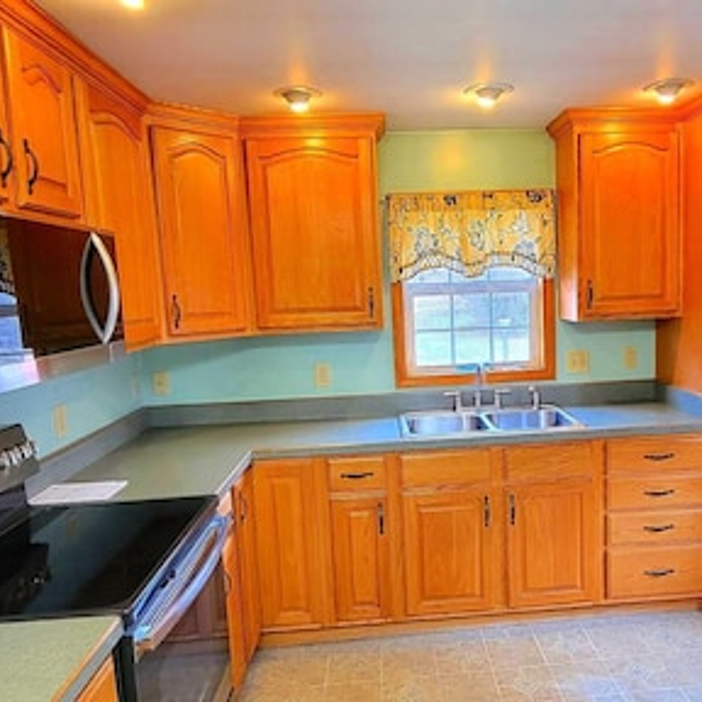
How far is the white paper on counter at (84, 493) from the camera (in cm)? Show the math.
Edge pixels: (32, 496), (124, 488)
Actual span ≈ 30.2 cm
Span in the image = √((124 - 32)² + (496 - 488)²) = 92 px
Focal length ≈ 640 px
Depth = focal length × actual span / span in the image = 640 × 30.2 / 92 = 210.1 cm
